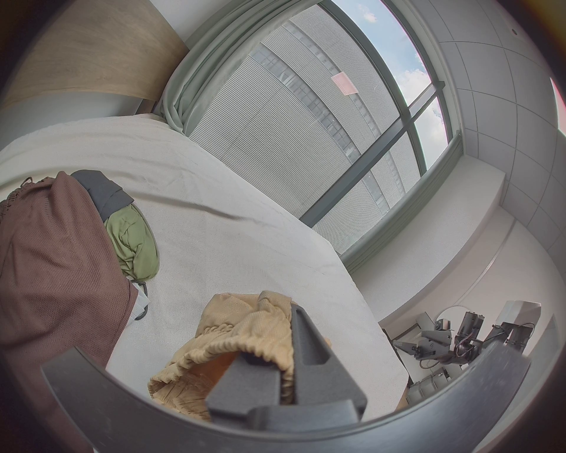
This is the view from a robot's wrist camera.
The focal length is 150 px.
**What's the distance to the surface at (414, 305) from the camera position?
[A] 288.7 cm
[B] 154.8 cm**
B

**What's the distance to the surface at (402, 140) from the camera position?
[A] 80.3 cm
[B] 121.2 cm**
B

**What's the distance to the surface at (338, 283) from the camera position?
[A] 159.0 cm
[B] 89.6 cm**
B

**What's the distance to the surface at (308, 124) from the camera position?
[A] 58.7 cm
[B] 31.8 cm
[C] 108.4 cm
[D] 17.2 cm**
C

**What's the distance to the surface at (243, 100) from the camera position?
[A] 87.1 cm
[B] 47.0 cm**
A

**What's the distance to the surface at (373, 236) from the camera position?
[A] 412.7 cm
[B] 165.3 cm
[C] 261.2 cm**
B

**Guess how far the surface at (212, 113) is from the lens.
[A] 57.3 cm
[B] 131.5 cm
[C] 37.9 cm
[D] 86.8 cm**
D

